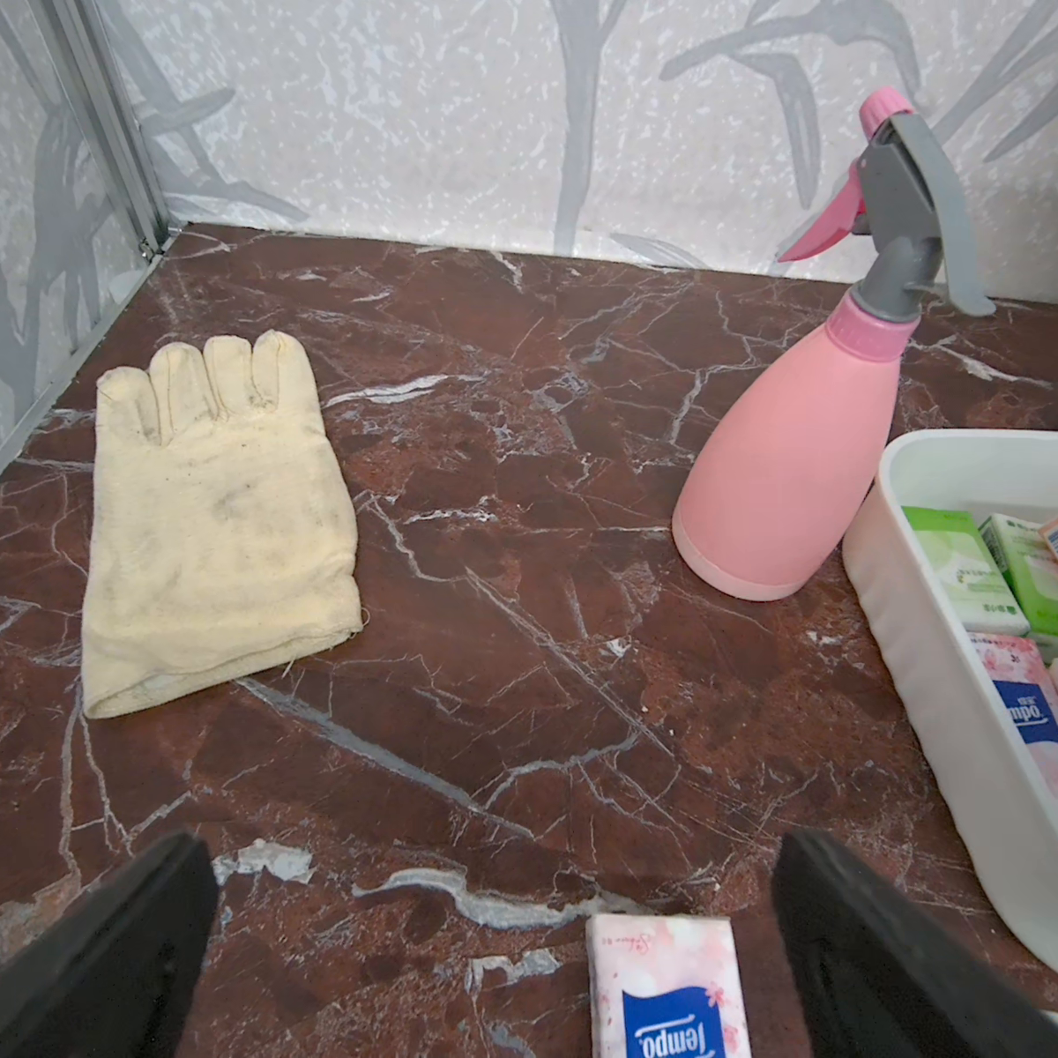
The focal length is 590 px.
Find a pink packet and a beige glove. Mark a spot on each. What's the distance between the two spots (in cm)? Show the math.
Pink packet: pixel (1009, 655), depth: about 28.4 cm
Beige glove: pixel (222, 538), depth: about 33.0 cm
Offset across the image: about 40.1 cm
Depth offset = 33.0 - 28.4 = 4.6 cm
Total distance = sqrt(offset across the image^2 + depth offset^2) = sqrt(40.1^2 + 4.6^2) = 40.4 cm
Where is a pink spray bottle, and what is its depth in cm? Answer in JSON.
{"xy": [780, 475], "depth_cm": 27.3}
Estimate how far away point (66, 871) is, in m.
0.242
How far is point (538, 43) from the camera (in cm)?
45.4
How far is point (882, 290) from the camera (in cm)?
22.9
